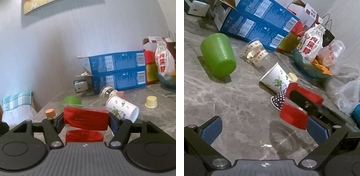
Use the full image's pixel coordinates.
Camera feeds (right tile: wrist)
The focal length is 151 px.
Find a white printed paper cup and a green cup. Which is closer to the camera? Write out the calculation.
White printed paper cup: at (276, 78), depth ≈ 38.4 cm
Green cup: at (219, 56), depth ≈ 30.0 cm
Depths: 30.0 < 38.4
Answer: green cup
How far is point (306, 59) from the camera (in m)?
0.642
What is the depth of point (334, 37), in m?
1.060
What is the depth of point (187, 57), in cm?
31.3
